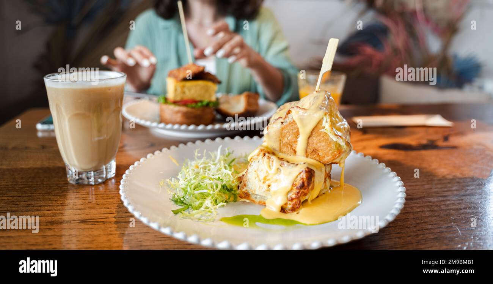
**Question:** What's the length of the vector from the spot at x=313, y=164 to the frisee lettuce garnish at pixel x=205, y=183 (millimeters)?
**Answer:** It comes to 115 millimetres.

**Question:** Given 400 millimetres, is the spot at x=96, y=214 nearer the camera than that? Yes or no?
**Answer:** no

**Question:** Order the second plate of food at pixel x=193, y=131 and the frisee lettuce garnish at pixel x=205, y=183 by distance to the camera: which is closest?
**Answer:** The frisee lettuce garnish is nearer.

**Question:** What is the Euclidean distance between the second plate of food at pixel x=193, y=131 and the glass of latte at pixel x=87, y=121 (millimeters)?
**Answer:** roughly 224 millimetres

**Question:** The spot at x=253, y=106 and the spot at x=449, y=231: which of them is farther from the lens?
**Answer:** Looks like the spot at x=253, y=106.

